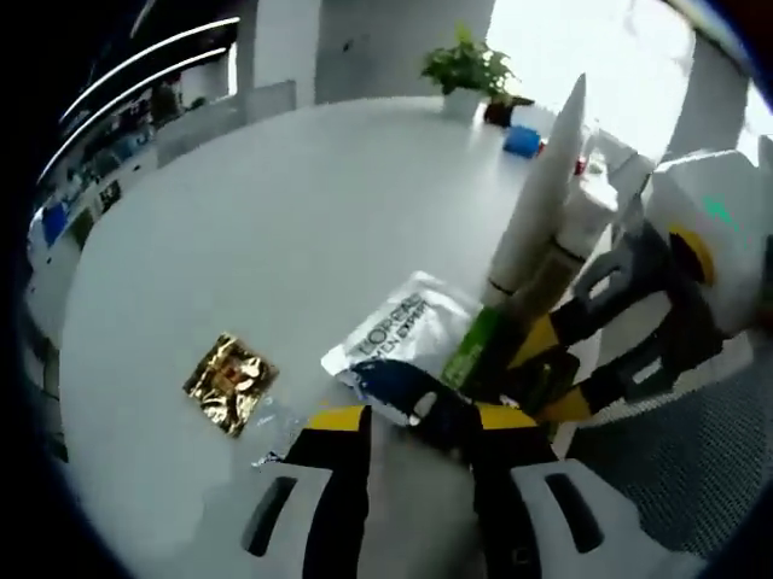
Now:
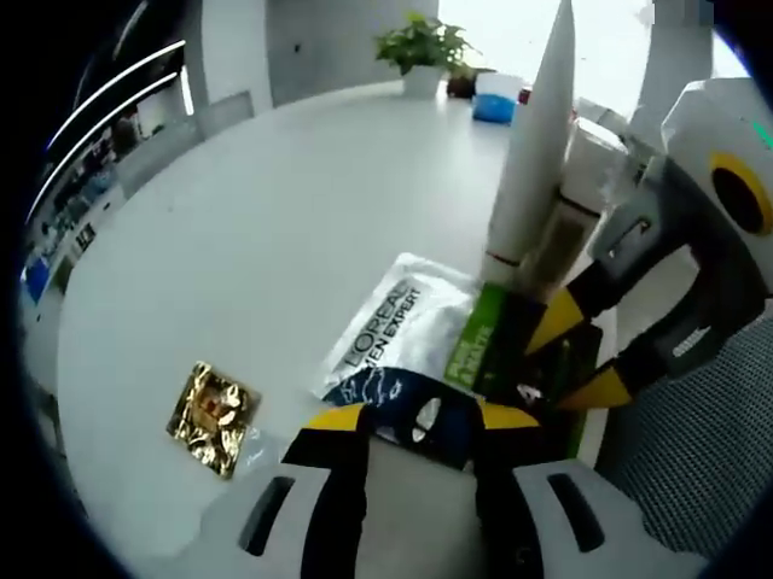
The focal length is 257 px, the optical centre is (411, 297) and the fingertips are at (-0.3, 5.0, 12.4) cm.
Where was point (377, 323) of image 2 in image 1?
[390, 324]
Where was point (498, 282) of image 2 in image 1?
[494, 307]
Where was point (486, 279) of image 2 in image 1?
[484, 302]
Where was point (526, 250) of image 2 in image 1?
[519, 283]
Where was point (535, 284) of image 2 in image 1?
[524, 311]
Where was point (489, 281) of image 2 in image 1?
[487, 305]
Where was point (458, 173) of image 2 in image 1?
[481, 200]
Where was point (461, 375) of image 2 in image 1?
[454, 379]
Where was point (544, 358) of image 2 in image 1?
[523, 375]
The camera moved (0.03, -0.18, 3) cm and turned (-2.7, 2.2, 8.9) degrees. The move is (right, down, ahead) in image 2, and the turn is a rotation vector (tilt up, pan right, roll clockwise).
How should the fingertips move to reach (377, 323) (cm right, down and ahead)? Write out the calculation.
In image 1: (390, 324)
Lens distortion: small
With the camera's turn undone = (390, 324) rotated by (2.7, -2.2, -8.9) degrees = (384, 316)
Parallax in x = 384 − 377 = 7 px, too small to triangulate
Depth by eye ≈ 15.5 cm
Right of the camera = (x − centre x) × depth ÷ focal length = (377 − 411) × 15.5 ÷ 257 = -2.1 cm
Down from the camera = (y − centre y) × depth ÷ focal length = (323 − 297) × 15.5 ÷ 257 = 1.6 cm
From the fingertips = (right, down, depth) − fingertips = (-2.1, 1.6, 15.5) − (-0.3, 5.0, 12.4) = (-1.8, -3.4, 3.1) cm
Between the fingers? no
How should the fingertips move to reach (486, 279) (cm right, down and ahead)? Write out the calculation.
In image 1: (484, 302)
Lens distortion: too large to triangulate
Depth by eye ≈ 17.2 cm
Right of the camera ≈ 5.2 cm
Down from the camera ≈ -1.2 cm
From the fingertips = (right, down, depth) − fingertips = (5.2, -1.2, 17.2) − (-0.3, 5.0, 12.4) = (5.5, -6.2, 4.8) cm
Between the fingers? no
